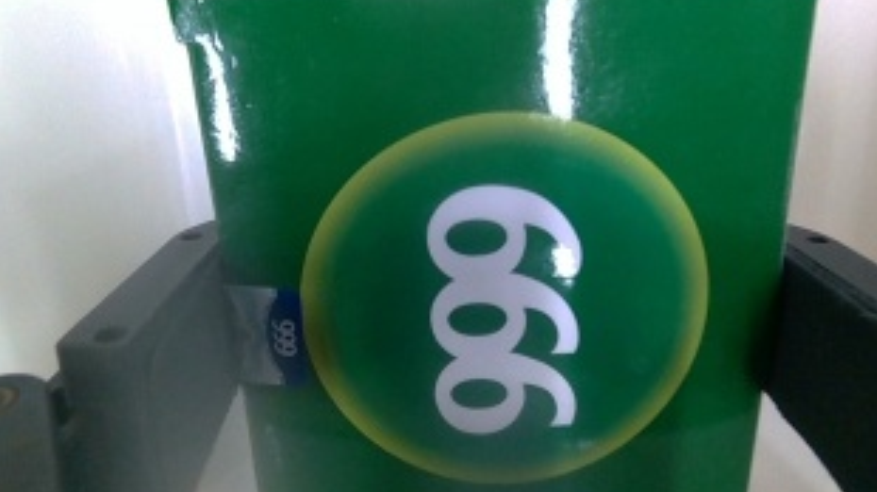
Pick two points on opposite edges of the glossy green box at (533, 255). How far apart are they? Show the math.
Actual size ~ 7.2 cm
Edges: (224, 255), (779, 255)
Apparent size = 779 - 224 = 555 px
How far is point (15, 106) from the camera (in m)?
0.175
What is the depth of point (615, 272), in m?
0.076
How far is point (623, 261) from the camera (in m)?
0.076
